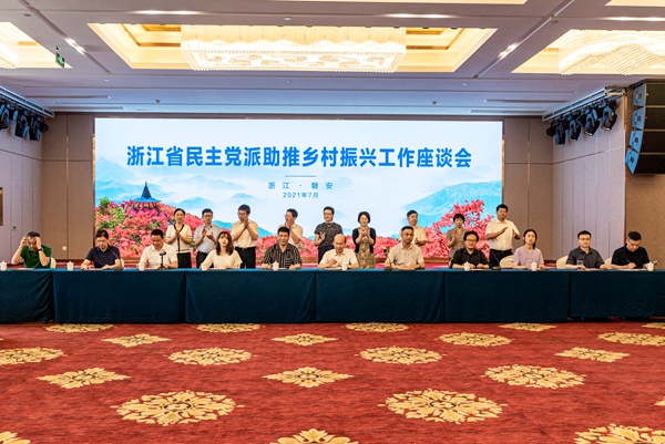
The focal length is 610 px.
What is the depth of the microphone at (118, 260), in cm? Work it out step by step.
Opposite edges: (118, 249), (117, 269)
Actual size parallel to the image plane ≈ 29.9 cm
Size in the image = √((118 − 117)² + (269 − 249)²) = 20 px
Depth = focal length × actual size / size in the image = 610 × 29.9 / 20 = 912.0 cm
